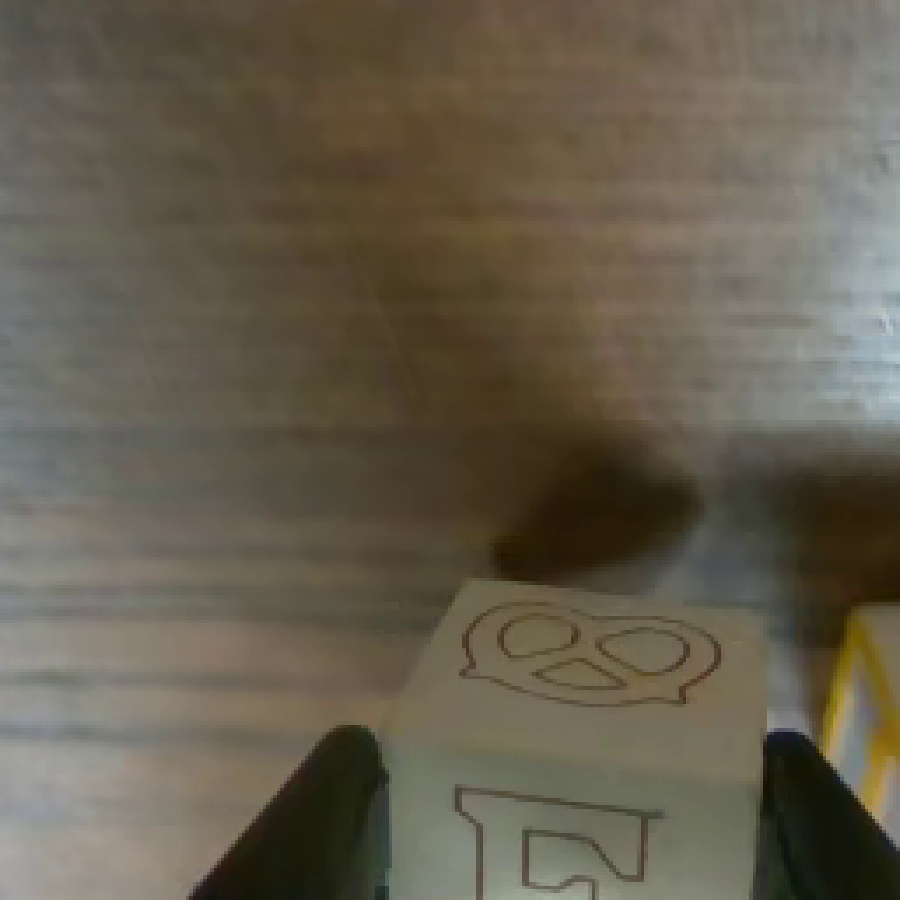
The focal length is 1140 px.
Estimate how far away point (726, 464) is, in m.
0.113
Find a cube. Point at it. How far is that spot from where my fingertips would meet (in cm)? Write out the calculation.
Where the fingertips would meet: at (558, 792), depth ≈ 9.5 cm
Cube: at (576, 730), depth ≈ 8.5 cm
Ahead = object depth − fingertip depth = 8.5 − 9.5 = -1.0 cm
Right of the fingertips ≈ 0.1 cm
Down from the fingertips ≈ -0.8 cm
Distance = √(ahead² + right² + down²) = √((-1.0)² + 0.1² + (-0.8)²) = 1.3 cm
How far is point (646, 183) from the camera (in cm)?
9.6
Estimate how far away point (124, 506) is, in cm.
11.3
